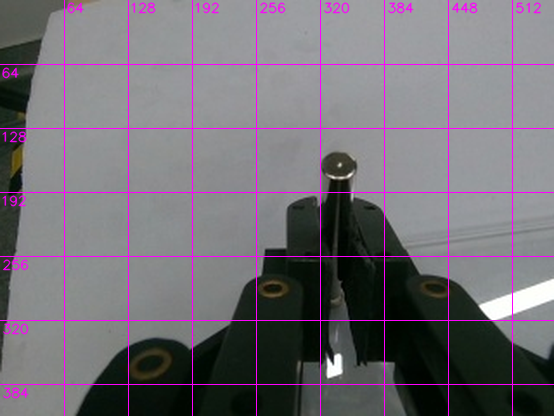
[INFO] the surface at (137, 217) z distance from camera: 0.148 m
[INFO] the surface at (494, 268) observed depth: 0.121 m
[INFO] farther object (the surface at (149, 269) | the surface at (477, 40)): the surface at (477, 40)
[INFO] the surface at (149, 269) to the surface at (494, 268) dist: 0.118 m
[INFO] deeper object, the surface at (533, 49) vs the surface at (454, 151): the surface at (533, 49)
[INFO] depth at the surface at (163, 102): 0.181 m
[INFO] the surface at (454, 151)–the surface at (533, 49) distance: 0.077 m
